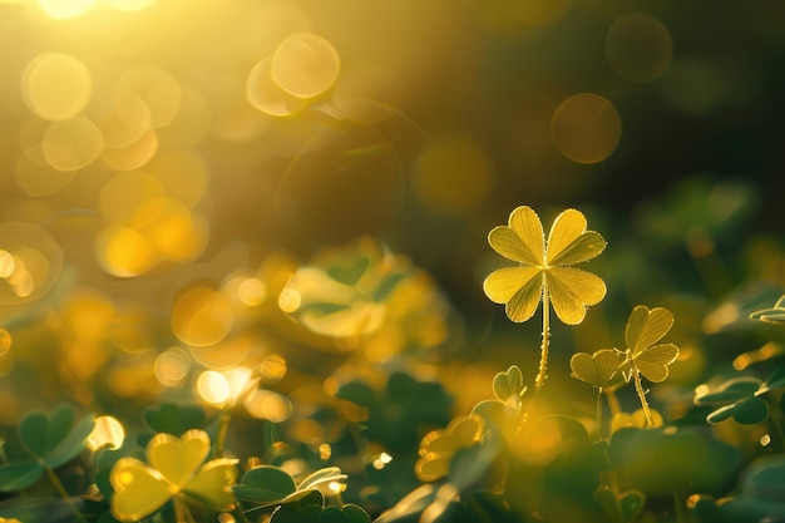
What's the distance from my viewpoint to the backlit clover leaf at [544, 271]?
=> Approximately 26.5 cm.
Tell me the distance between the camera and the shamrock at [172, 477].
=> Approximately 24.6 cm.
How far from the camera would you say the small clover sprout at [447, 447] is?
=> Approximately 26.0 cm.
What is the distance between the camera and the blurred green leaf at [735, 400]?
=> Approximately 26.0 cm.
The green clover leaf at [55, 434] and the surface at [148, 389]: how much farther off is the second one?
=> Approximately 7.8 cm.
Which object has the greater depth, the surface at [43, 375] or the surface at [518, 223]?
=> The surface at [43, 375].
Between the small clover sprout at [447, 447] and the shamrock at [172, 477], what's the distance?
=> Approximately 5.6 cm.
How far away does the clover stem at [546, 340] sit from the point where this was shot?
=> Approximately 25.4 cm.
